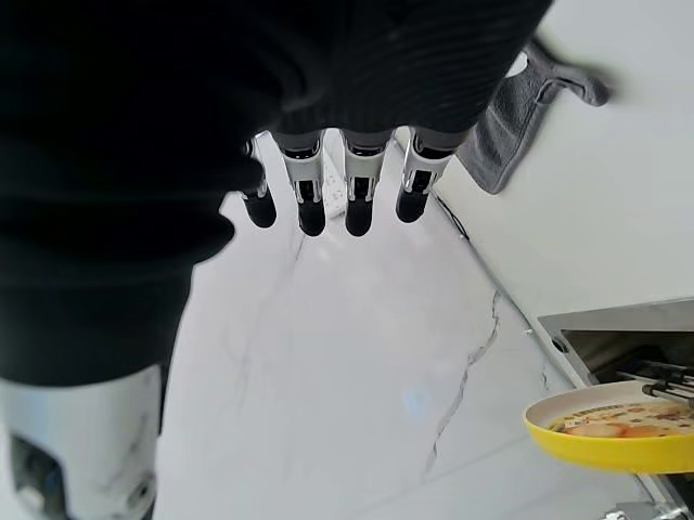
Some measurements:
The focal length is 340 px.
Q1. From the spot at (525, 159), how far is the spot at (593, 191), in centimeters? Leave out the unit.
A1. 9.5

Q2. From the spot at (477, 237), how far is the spot at (382, 46), in centimeters? Leave out the unit.
A2. 69.2

Q3. From the spot at (452, 93), how far is the spot at (646, 183), in centimeters? Leave out the unit.
A3. 20.4

